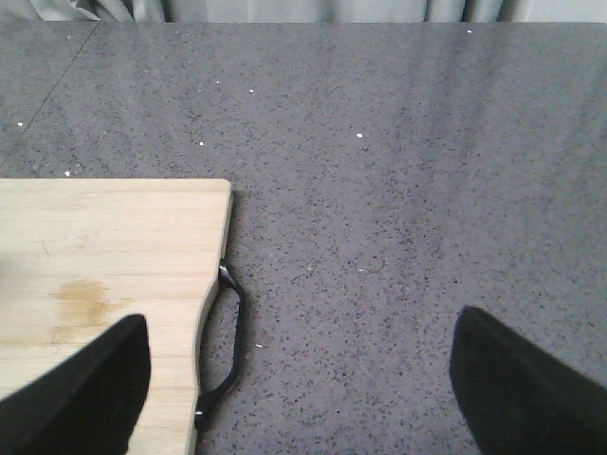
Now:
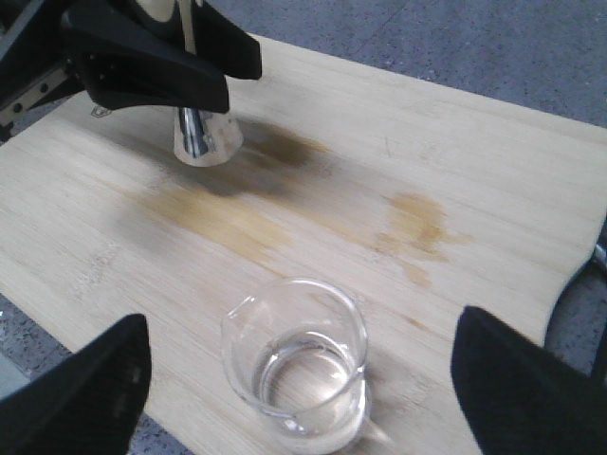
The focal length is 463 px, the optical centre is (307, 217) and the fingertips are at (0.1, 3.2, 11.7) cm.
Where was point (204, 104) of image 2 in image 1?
out of view
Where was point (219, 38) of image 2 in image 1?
out of view
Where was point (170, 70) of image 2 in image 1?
out of view
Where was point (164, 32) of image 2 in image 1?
out of view
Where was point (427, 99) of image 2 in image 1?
[73, 194]
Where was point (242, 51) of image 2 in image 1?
out of view
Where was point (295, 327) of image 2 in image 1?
out of view
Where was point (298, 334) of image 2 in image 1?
out of view
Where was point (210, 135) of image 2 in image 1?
out of view
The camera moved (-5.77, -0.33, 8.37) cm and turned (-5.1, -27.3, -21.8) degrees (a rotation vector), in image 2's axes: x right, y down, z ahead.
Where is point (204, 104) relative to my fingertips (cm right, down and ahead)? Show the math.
In image 1: out of view, so can't triangulate
Depth ≈ 22.3 cm
Right of the camera = (x - centre x) × depth / focal length = (204 - 307) × 22.3 / 463 = -5.0 cm
Down from the camera = (y - centre y) × depth / focal length = (104 - 217) × 22.3 / 463 = -5.4 cm
From the fingertips = (right, down, depth) - fingertips = (-5.0, -5.4, 22.3) - (0.1, 3.2, 11.7) = (-5.1, -8.6, 10.6) cm
Would the fingertips close on that exact spot? no
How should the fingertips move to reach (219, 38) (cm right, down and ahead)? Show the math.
In image 1: out of view, so can't triangulate
Depth ≈ 22.6 cm
Right of the camera = (x - centre x) × depth / focal length = (219 - 307) × 22.6 / 463 = -4.3 cm
Down from the camera = (y - centre y) × depth / focal length = (38 - 217) × 22.6 / 463 = -8.7 cm
From the fingertips = (right, down, depth) - fingertips = (-4.3, -8.7, 22.6) - (0.1, 3.2, 11.7) = (-4.4, -11.9, 10.9) cm
Would the fingertips close on that exact spot? no
